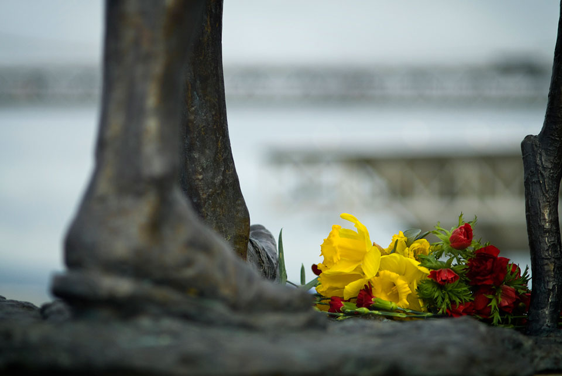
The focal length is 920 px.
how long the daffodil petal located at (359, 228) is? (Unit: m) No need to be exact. 0.05 metres end to end.
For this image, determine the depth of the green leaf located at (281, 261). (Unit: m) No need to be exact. Its depth is about 1.19 metres.
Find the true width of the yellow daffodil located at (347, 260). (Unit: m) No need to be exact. Looks like 0.09 metres.
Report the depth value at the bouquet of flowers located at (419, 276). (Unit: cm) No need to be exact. Looks like 109 centimetres.
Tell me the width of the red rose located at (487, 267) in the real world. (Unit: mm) About 49 millimetres.
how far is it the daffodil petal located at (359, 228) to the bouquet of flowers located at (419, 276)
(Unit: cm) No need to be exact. About 10 centimetres apart.
